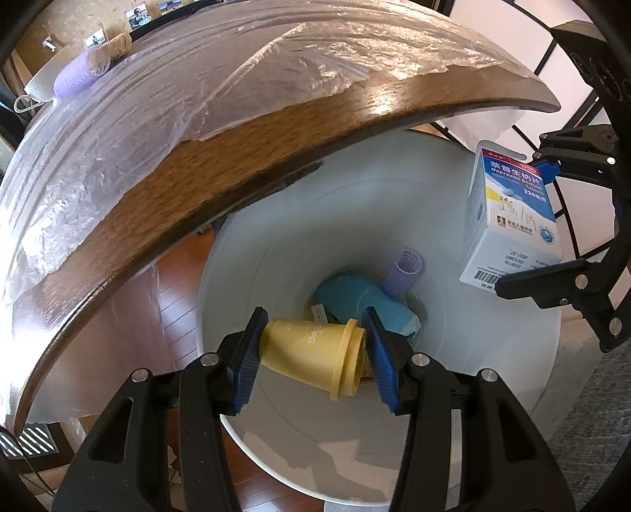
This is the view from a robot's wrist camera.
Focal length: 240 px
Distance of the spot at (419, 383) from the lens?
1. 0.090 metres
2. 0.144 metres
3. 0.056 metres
3. 0.056 metres

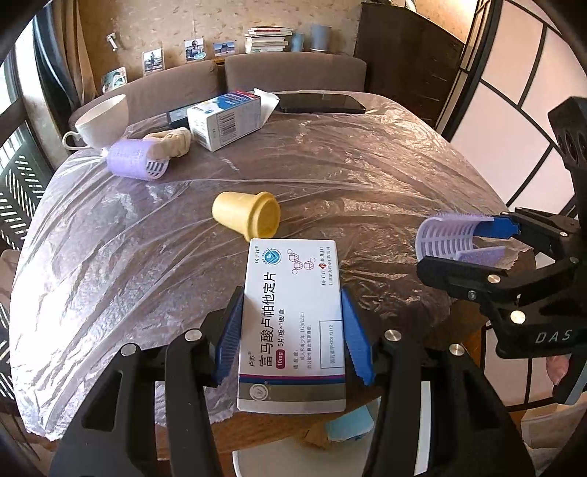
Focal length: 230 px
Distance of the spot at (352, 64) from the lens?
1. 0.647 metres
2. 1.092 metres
2. 1.092 metres

